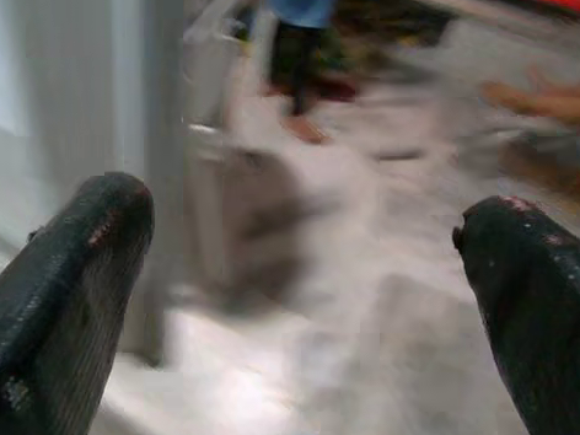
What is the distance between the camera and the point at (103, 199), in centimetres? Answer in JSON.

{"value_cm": 8.4}

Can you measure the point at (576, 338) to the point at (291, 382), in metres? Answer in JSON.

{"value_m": 0.934}

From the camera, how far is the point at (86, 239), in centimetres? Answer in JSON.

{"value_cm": 7.4}

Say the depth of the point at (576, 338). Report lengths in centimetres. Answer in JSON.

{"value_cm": 7.1}

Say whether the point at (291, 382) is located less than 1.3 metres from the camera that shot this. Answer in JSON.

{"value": true}

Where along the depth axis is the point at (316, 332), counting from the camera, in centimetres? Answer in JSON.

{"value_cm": 104.2}

